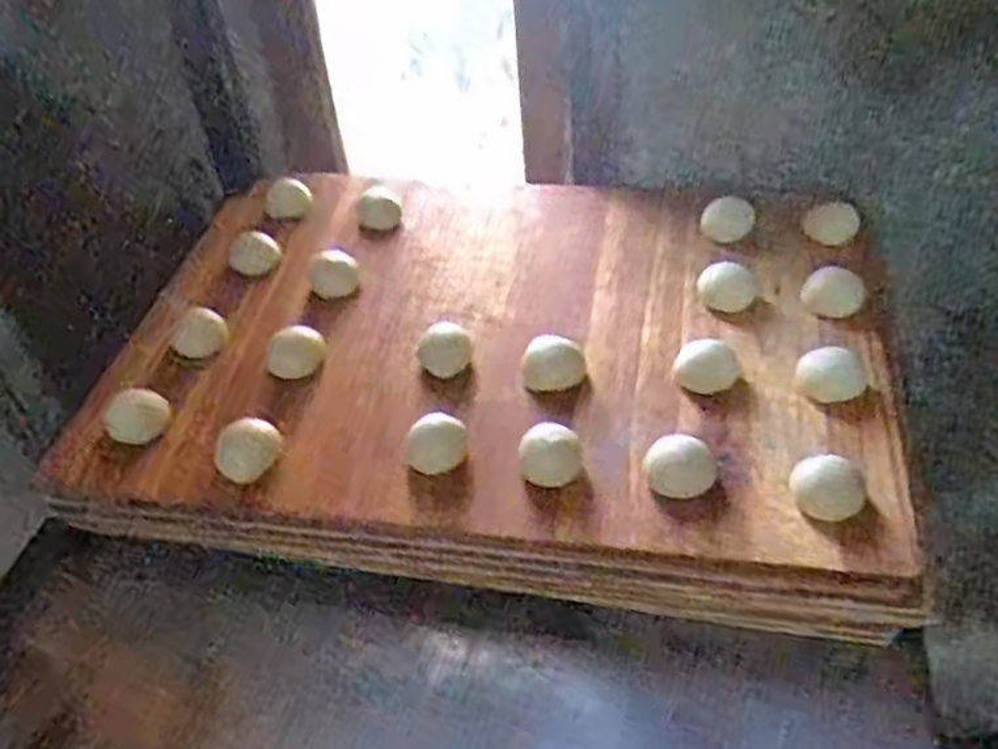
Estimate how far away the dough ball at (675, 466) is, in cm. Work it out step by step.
Endpoints: (642, 466), (717, 466)
Actual size ≈ 4.8 cm
Apparent size = 717 - 642 = 75 px
Focal length ≈ 890 px
Distance from the camera = focal length · actual size / apparent size = 890 · 4.8 / 75 = 57.0 cm
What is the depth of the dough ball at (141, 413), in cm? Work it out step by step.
Endpoints: (102, 416), (171, 416)
Actual size ≈ 5.1 cm
Apparent size = 171 - 102 = 69 px
Distance from the camera = focal length · actual size / apparent size = 890 · 5.1 / 69 = 65.8 cm
